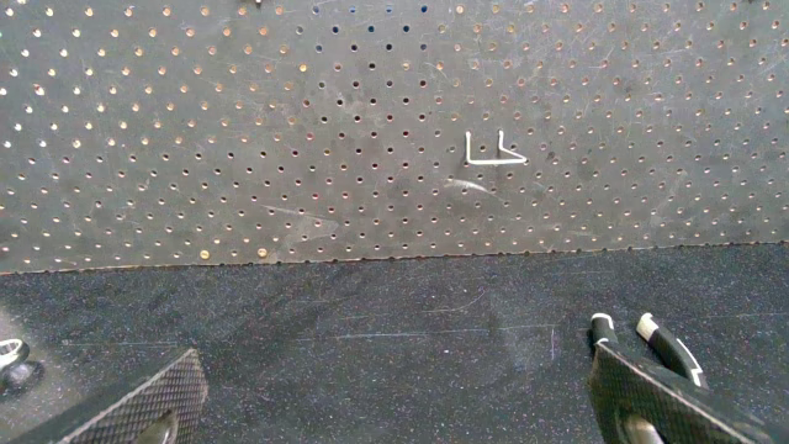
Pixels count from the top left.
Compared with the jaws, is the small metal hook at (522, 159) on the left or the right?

right

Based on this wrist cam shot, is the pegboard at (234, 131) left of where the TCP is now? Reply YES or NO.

YES

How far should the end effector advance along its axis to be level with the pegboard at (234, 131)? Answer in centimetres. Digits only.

23.9

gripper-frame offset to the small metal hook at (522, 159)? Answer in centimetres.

9.8 right, 2.9 down and 26.2 forward

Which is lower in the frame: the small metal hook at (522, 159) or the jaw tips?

the jaw tips

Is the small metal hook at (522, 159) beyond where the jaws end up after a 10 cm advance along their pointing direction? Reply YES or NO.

YES

